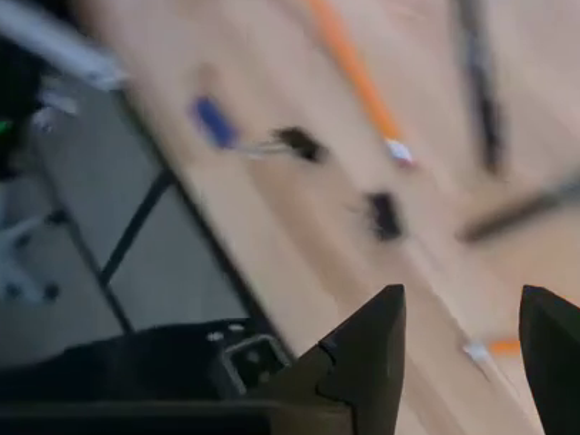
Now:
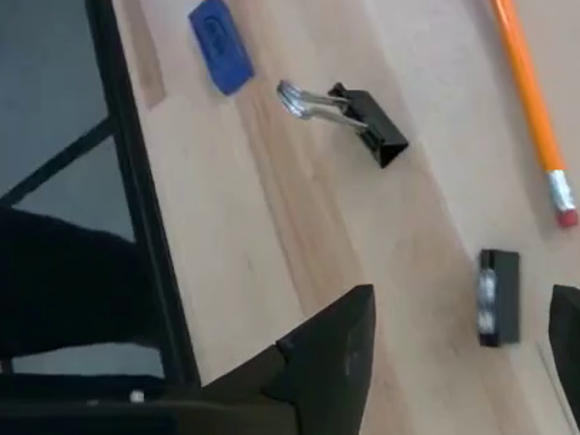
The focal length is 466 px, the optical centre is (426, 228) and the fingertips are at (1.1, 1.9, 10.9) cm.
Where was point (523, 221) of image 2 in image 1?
[387, 172]
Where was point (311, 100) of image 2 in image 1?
[272, 144]
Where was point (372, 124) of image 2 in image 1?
[305, 146]
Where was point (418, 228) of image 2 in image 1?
[342, 196]
